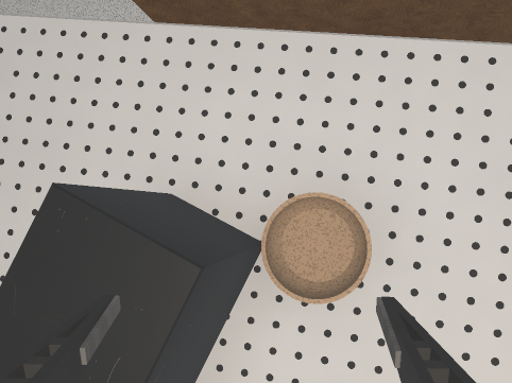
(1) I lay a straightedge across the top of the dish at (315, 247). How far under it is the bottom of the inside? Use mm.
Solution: 18
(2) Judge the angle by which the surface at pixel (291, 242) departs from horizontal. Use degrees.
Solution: 0
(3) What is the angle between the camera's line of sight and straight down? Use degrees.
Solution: 12
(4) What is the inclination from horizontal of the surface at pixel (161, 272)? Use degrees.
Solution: 0
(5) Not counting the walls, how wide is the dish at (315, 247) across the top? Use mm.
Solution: 55
